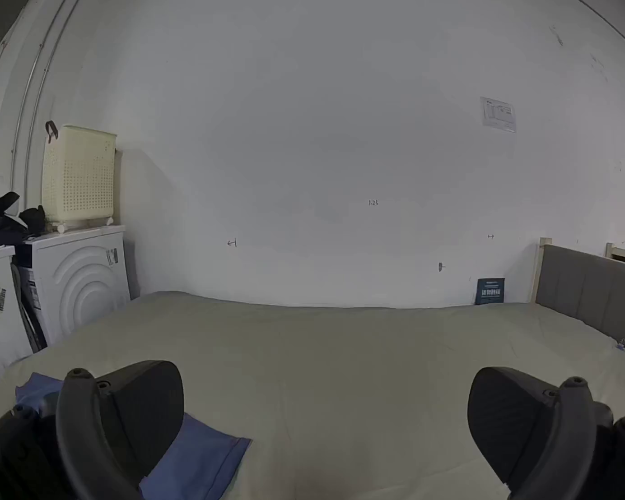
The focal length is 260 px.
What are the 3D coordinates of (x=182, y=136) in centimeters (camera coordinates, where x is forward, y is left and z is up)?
(110.6, 65.7, 56.0)

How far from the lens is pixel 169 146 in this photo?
112.0 cm

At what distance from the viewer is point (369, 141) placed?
3.401 feet

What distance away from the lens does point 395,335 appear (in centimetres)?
82.5

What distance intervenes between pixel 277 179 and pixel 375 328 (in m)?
0.740

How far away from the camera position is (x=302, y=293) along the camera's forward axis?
3.806ft

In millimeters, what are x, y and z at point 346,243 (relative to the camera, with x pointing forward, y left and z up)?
(1113, -147, 29)

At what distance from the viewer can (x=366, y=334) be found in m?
0.840

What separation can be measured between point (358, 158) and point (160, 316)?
3.443ft

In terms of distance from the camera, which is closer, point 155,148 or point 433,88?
point 433,88

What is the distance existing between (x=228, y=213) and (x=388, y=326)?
0.846 metres

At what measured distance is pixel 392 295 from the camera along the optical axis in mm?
1126

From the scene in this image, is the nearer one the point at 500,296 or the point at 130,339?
the point at 130,339

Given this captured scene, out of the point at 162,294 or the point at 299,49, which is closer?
the point at 299,49

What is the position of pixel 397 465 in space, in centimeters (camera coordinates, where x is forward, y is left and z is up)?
(32.2, -13.8, -37.3)

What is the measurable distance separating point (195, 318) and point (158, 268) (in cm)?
51.3

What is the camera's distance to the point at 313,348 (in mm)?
756

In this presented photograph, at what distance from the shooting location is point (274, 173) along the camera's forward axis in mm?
1096

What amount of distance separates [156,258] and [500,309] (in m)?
1.741

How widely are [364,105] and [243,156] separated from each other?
59.5cm

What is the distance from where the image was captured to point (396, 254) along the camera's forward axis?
1101 mm
